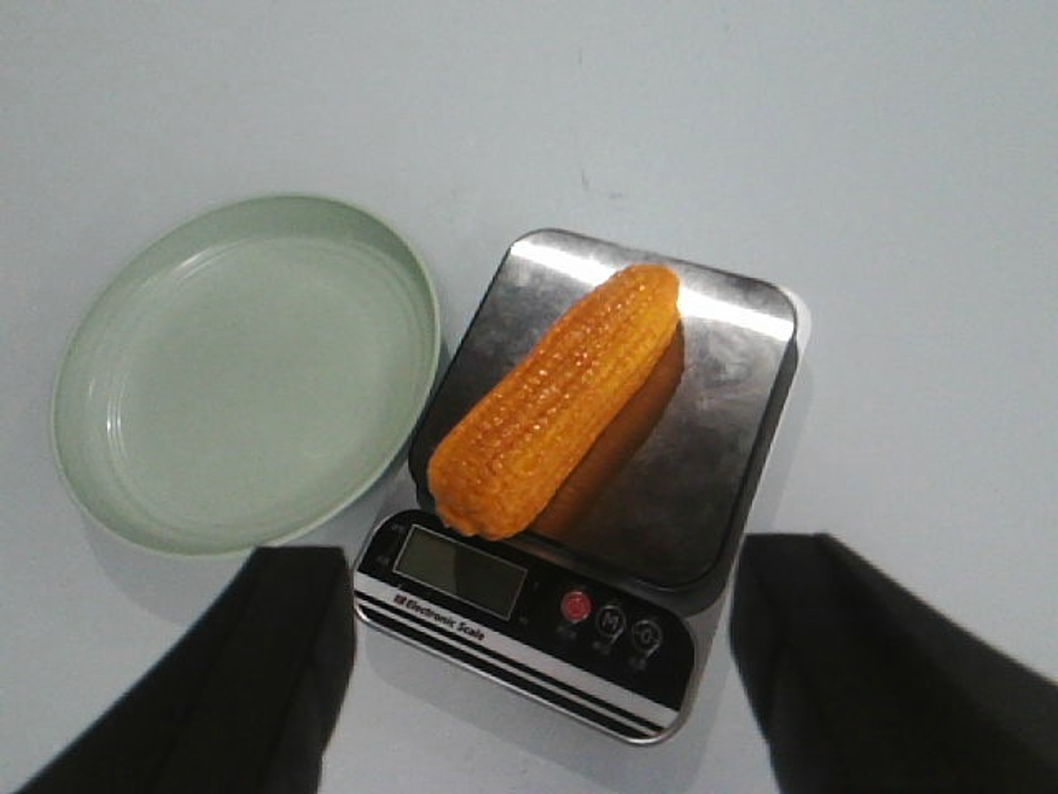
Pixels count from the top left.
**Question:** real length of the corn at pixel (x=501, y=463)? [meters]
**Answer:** 0.134 m

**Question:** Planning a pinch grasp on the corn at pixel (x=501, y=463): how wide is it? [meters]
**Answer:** 0.041 m

